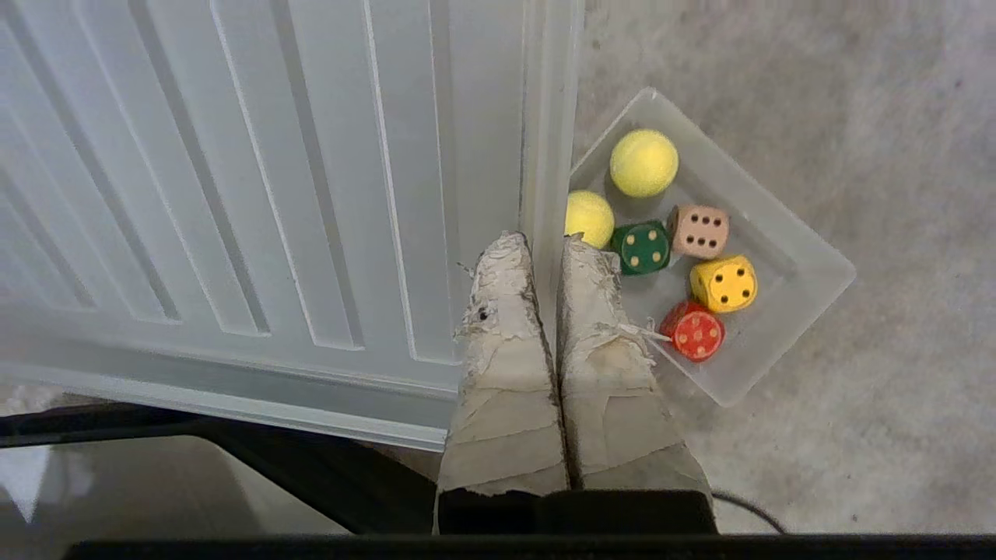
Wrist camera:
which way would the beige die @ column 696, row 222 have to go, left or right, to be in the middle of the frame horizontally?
Left.
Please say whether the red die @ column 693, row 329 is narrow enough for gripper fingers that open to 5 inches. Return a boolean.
True
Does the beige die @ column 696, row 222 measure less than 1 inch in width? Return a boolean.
False
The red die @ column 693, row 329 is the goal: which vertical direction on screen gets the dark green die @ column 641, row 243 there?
Down.
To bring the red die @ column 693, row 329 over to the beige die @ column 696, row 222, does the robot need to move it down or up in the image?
Up.
